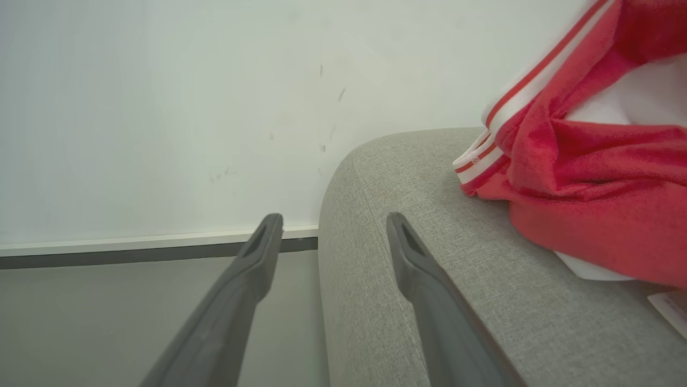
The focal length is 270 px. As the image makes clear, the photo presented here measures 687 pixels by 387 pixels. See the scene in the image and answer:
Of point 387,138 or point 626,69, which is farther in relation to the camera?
point 387,138

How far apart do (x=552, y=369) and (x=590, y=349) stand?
2.0 cm

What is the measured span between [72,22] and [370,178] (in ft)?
1.500

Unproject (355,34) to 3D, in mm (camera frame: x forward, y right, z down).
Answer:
(371, 14, -262)

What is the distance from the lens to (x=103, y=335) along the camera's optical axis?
424 millimetres

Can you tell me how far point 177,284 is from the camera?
0.516 m

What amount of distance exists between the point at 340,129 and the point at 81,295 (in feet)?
1.968

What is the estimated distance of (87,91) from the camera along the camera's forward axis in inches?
14.21

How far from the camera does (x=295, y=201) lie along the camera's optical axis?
0.518m

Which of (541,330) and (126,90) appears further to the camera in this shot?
(126,90)

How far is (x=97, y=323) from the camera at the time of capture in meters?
0.437

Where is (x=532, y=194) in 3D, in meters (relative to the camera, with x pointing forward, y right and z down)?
(0.133, 0.097, -0.010)

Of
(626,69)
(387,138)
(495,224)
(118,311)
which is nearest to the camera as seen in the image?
(626,69)

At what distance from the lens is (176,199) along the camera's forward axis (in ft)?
1.581

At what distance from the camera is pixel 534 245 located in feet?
0.484

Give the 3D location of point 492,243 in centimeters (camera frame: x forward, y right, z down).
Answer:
(15.4, 8.8, 1.8)

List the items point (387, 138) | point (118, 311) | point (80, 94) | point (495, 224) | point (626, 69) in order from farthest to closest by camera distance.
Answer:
1. point (118, 311)
2. point (80, 94)
3. point (387, 138)
4. point (495, 224)
5. point (626, 69)

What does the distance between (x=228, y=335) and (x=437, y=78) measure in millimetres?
471

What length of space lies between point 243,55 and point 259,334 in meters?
0.450

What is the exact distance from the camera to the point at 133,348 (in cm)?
41.4

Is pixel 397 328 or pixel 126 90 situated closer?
pixel 397 328

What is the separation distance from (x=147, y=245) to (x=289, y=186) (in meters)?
0.322

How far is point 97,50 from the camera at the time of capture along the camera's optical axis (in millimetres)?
335
